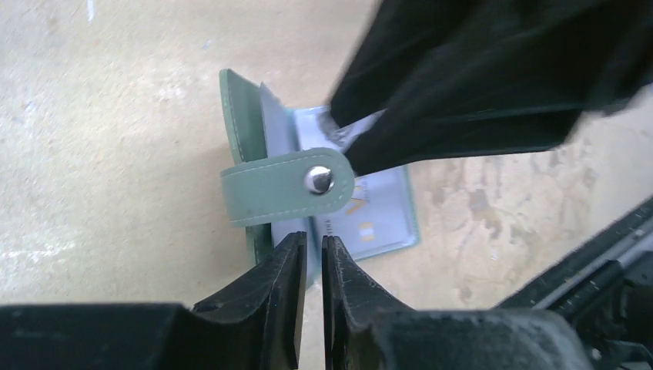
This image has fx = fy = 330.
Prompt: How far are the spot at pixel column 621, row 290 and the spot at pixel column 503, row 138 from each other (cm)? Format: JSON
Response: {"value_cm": 34.9}

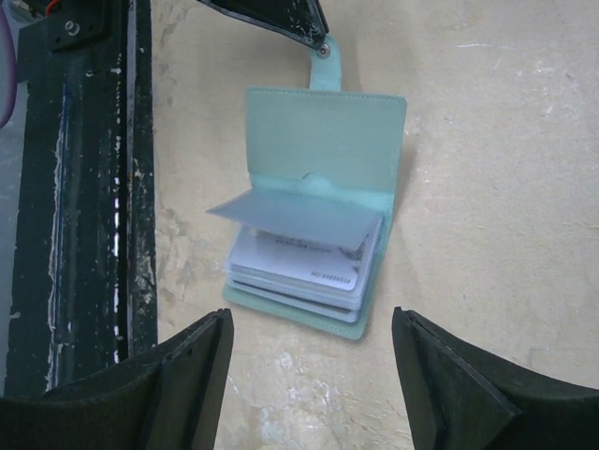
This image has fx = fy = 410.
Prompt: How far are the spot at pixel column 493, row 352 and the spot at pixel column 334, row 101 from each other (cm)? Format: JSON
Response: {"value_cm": 17.5}

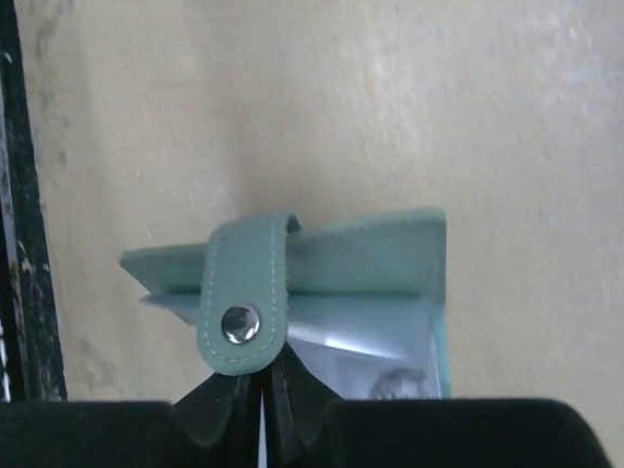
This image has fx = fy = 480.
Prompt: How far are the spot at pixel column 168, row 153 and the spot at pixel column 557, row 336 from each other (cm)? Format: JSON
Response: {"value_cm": 18.9}

